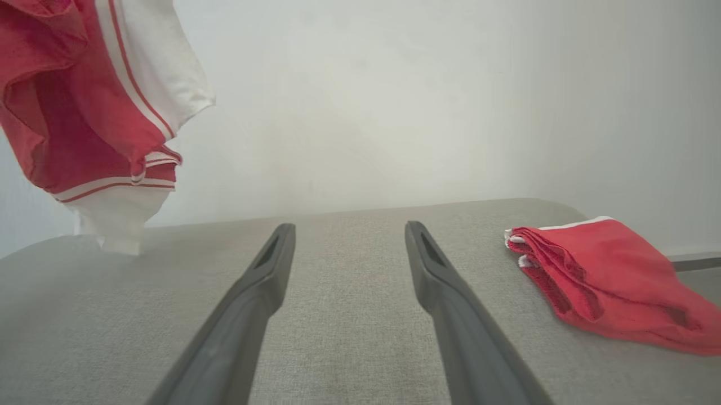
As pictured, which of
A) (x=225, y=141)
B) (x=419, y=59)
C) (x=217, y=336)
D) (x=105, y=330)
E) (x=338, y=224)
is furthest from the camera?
(x=225, y=141)

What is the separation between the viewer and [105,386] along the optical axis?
8.84 inches

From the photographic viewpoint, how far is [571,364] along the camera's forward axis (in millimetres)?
207

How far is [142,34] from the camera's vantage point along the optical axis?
0.24 metres

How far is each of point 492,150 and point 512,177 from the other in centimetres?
8.2

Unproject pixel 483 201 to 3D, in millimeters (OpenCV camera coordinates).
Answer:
(220, -41, 489)

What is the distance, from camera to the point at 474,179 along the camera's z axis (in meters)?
0.60

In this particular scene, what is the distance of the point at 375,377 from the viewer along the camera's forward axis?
21.6 cm

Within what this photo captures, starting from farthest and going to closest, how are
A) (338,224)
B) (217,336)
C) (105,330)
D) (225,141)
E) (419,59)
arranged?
(225,141)
(419,59)
(338,224)
(105,330)
(217,336)

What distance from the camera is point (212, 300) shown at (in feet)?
0.99

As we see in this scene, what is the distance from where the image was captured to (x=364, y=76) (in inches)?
20.47

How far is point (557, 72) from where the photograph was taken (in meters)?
0.50

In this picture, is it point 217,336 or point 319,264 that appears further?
point 319,264

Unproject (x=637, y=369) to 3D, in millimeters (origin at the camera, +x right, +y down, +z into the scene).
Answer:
(213, 112, 197)

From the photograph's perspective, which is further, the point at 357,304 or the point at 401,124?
the point at 401,124

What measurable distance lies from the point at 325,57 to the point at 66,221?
2.614 ft

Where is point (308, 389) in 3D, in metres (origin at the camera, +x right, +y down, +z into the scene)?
(-0.041, 0.130, 0.212)

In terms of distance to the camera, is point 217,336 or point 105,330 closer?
point 217,336

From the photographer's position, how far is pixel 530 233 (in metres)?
0.29

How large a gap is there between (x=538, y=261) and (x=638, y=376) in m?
0.12

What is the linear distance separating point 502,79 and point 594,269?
1.414ft

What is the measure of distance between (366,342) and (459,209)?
29.1 centimetres

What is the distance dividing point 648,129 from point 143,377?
35.48 inches
